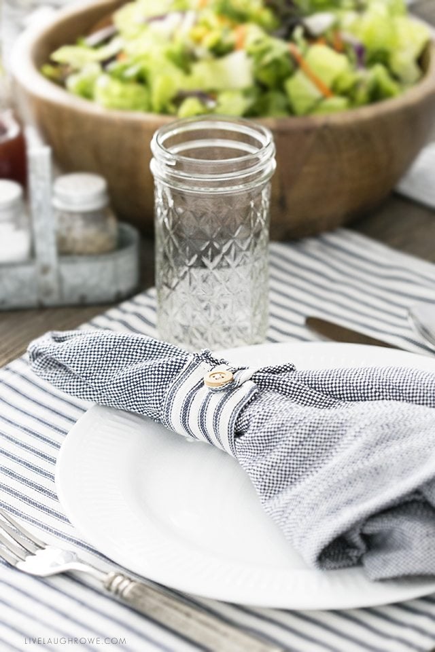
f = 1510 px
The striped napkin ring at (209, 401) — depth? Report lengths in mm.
773 millimetres

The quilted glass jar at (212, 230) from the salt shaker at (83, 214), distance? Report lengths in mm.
130 millimetres

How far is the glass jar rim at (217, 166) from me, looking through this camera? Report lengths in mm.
883 millimetres

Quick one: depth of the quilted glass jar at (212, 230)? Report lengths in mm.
903 millimetres

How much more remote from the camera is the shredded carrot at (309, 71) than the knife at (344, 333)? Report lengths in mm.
151 millimetres

